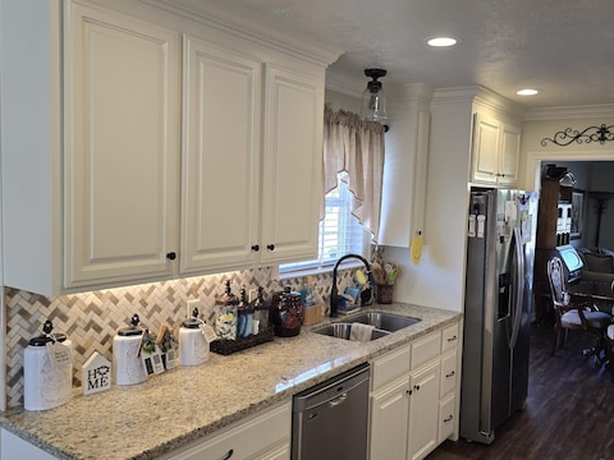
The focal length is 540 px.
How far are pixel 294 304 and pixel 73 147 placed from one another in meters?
1.47

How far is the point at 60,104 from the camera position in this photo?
1659 millimetres

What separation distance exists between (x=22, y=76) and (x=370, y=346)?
188cm

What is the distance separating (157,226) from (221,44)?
2.56 feet

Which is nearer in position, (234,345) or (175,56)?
(175,56)

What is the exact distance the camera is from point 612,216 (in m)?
9.14

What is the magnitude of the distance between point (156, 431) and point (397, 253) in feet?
8.07

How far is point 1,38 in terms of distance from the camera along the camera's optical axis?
1.80 metres

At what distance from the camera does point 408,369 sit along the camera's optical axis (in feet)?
9.81

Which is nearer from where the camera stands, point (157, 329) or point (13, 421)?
point (13, 421)

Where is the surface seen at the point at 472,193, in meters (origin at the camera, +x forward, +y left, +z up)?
(3.57, -1.12, 0.25)

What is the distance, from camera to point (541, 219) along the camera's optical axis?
22.9 feet

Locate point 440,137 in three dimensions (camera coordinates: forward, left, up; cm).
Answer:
(358, -90, 63)

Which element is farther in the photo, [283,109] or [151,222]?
[283,109]

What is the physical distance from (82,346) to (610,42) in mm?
2570

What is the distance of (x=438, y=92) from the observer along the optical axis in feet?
11.5

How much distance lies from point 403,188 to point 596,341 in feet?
12.6

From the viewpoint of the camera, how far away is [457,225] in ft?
11.7

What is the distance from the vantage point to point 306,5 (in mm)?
2057

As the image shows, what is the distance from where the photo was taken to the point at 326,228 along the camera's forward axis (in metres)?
3.49

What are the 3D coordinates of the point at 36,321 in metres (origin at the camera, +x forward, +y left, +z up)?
(1.96, 0.96, -0.33)

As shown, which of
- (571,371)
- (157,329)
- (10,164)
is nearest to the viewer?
(10,164)

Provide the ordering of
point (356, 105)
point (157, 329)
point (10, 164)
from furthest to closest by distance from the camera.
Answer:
point (356, 105)
point (157, 329)
point (10, 164)
